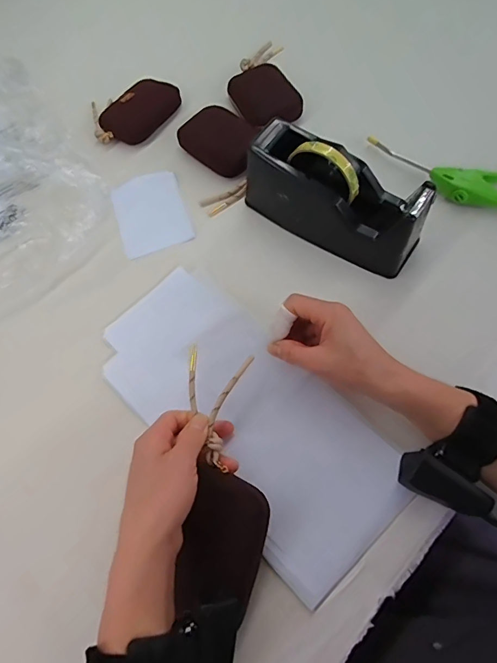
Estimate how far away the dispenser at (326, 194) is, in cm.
46.1
